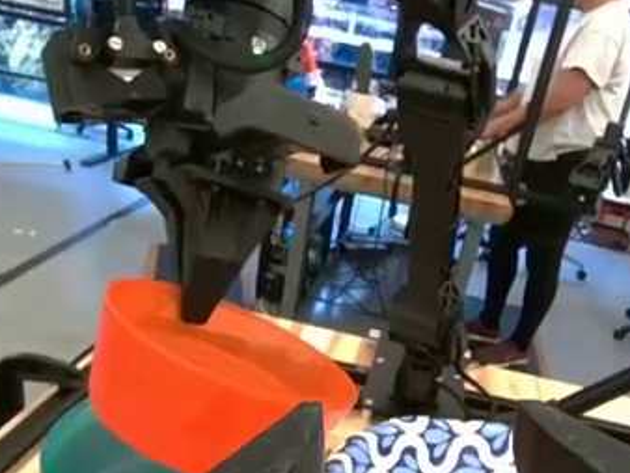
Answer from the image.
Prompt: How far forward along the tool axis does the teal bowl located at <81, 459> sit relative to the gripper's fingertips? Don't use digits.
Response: sixteen centimetres

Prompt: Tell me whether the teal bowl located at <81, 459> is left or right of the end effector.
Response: left

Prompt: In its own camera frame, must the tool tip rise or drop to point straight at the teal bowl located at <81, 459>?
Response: down

